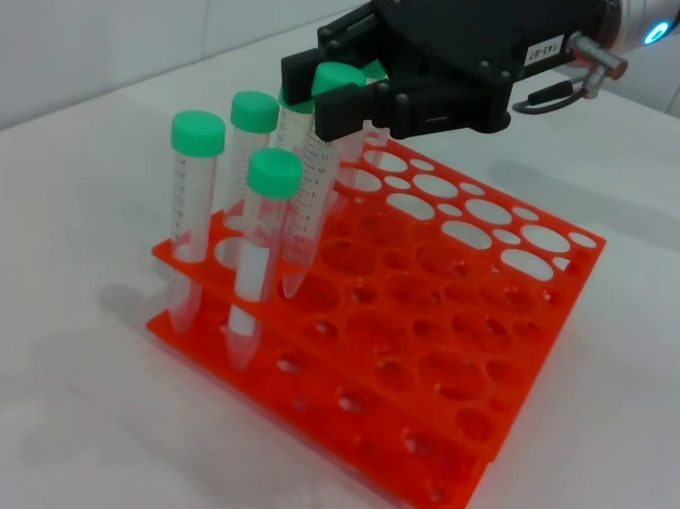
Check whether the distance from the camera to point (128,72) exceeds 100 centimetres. No.
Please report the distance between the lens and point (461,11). Depth: 25.8 centimetres.
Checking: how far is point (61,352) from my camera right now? It's 27.8 centimetres away.
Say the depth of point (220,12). I'd say 58.3 centimetres.
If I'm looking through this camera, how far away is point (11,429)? 24.4 centimetres.
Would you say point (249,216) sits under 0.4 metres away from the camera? Yes.
